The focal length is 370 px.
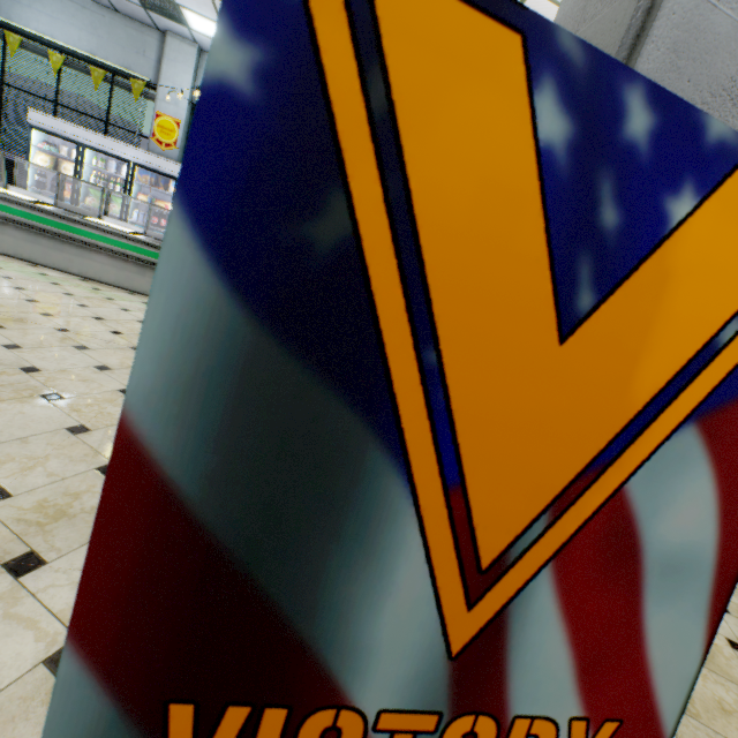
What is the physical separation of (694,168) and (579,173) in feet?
0.51

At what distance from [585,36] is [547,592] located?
6.21ft

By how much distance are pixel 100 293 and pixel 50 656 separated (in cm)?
495

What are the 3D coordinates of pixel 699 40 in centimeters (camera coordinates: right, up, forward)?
(106, 105, 118)

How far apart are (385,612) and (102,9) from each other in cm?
1307

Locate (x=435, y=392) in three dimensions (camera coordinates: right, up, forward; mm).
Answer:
(73, -26, 404)

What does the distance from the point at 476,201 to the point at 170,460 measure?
0.40 metres

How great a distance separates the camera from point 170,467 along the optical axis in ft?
1.18

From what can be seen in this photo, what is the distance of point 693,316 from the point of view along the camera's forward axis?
1.51 feet

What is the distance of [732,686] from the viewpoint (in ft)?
6.34

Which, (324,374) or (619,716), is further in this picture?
(619,716)

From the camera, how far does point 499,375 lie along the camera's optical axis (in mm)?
417

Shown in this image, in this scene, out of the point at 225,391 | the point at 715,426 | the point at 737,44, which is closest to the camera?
the point at 225,391

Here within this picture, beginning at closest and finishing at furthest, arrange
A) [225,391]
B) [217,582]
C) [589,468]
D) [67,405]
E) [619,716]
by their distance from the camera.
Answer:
[225,391] < [217,582] < [589,468] < [619,716] < [67,405]

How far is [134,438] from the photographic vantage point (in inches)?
13.7

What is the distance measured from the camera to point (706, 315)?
1.53 feet

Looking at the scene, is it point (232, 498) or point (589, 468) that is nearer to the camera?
point (232, 498)

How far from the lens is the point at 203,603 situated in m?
0.39

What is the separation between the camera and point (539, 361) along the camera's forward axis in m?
0.43

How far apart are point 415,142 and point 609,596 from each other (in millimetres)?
617

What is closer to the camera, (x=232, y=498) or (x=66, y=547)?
(x=232, y=498)

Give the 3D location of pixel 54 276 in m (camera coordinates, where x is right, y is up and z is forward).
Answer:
(-4.22, 1.25, 4.96)

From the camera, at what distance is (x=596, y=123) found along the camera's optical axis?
397mm
